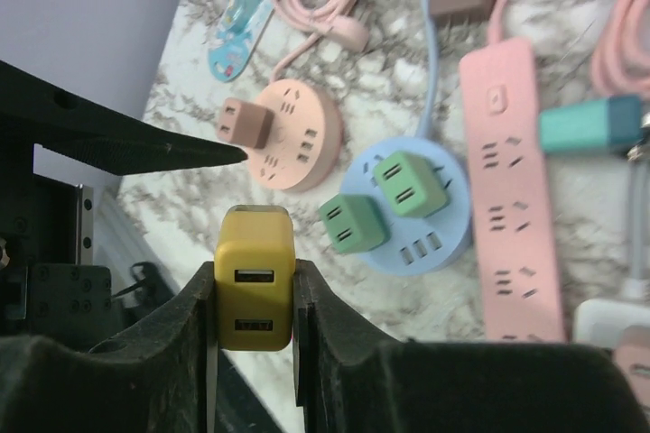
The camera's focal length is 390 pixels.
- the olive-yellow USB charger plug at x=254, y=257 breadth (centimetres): 2.4
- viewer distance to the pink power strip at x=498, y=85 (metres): 0.255
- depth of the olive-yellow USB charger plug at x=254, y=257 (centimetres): 12.2
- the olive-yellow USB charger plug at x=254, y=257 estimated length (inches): 2.1
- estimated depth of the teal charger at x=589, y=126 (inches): 8.4
